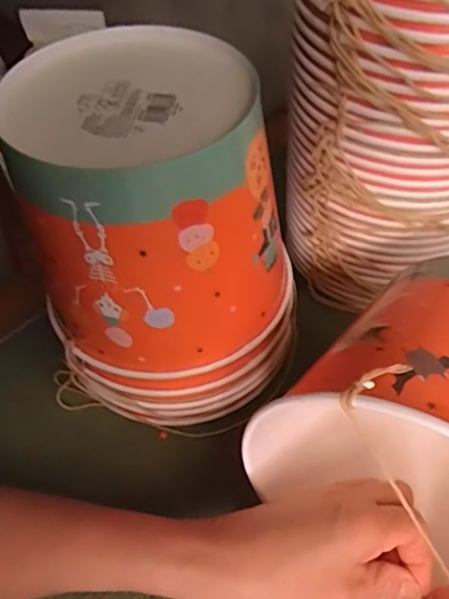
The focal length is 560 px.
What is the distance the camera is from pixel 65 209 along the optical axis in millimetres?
278

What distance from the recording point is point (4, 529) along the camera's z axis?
10.98 inches

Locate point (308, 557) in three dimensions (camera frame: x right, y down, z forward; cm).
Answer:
(3.9, 12.1, 24.1)

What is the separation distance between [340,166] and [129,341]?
0.559 ft

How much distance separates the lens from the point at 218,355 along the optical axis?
342 millimetres

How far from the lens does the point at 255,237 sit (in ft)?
1.031

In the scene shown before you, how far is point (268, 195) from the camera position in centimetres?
31.9

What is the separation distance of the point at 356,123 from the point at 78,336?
20.7 centimetres

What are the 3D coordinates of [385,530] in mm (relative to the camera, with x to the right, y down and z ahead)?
(80, 116, 257)

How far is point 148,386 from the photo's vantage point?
35.2 cm

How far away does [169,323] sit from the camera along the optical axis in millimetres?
317

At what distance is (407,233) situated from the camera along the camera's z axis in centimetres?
37.8

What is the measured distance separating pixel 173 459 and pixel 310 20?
0.278 metres

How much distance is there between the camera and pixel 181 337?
0.327m

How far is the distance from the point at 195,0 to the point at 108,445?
39.19 inches

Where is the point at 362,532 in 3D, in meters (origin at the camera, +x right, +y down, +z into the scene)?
(0.067, 0.115, 0.252)

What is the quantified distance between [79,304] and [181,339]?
58mm
